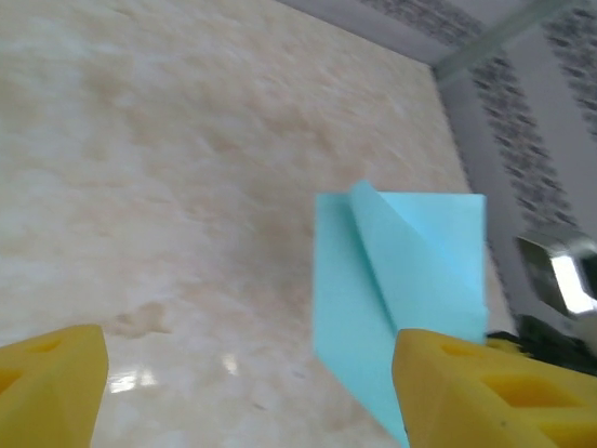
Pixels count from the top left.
### What is the separation between the fingertips and the paper @ (399, 259) (cm)?
15.4

